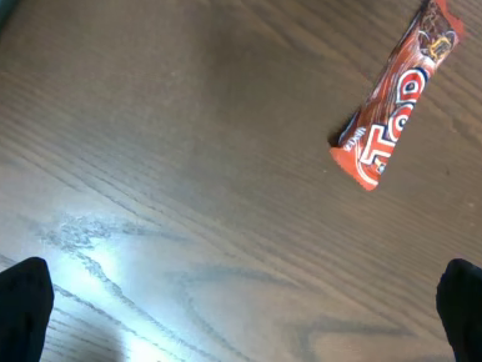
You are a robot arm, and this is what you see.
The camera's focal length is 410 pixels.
### Please say distance from gripper finger tip until the orange-and-white packet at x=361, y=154. Report lengths in inches. Digits only.
10.1

